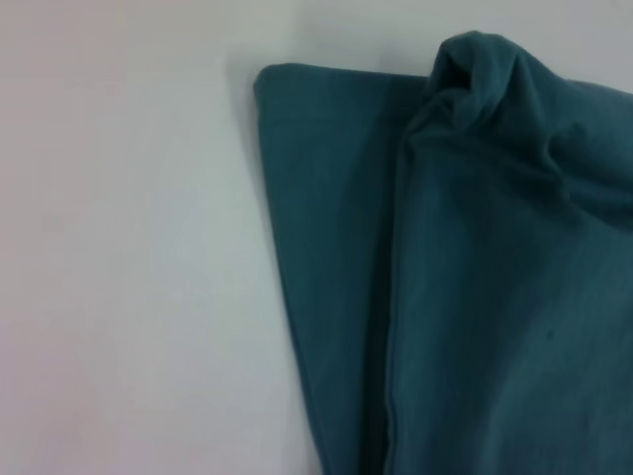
[request] How far off is the spot at <345, 420> from whoever took this picture?
a: 0.394 m
b: 1.438 m
c: 0.206 m
d: 0.753 m
[reply] c
[request] What's the distance to the spot at <263, 156> from the camera position?
a: 0.438 m
b: 0.227 m
[reply] b
[request] What is the distance between the camera and the spot at <179, 407>?
a: 0.094 m
b: 0.188 m
[reply] b
[request] What distance is the spot at <327, 392> from the camera at?
a: 0.118 m
b: 0.207 m
[reply] b
[request] How far do you reckon the spot at <201, 25> is from the spot at <327, 392>?
a: 0.072 m
b: 0.035 m
c: 0.305 m
d: 0.148 m
[reply] d
[request] How far away does the spot at <277, 280> sit from the point where this was shot?
a: 0.112 m
b: 0.416 m
c: 0.216 m
[reply] c
[request] What's the camera's distance to the spot at <201, 25>?
a: 0.090 m
b: 0.238 m
c: 0.055 m
d: 0.146 m
[reply] b
